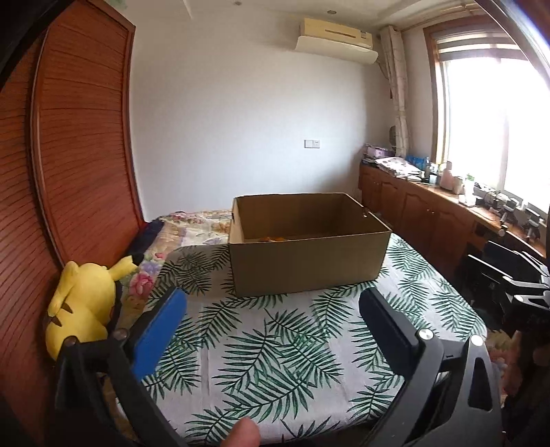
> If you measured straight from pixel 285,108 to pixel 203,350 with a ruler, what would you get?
about 209 cm
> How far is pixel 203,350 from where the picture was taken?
about 27 cm
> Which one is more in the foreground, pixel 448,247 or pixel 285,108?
pixel 448,247
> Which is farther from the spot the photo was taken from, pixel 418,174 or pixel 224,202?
pixel 224,202
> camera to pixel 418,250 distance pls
about 141 cm
